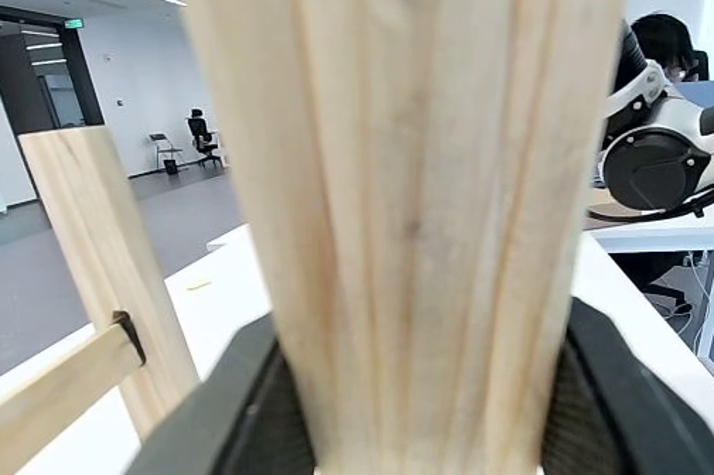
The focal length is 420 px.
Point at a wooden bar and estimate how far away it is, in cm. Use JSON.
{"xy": [110, 259], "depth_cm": 20.6}
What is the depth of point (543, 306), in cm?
6.3
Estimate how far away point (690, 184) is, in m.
0.32
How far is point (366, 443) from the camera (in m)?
0.07
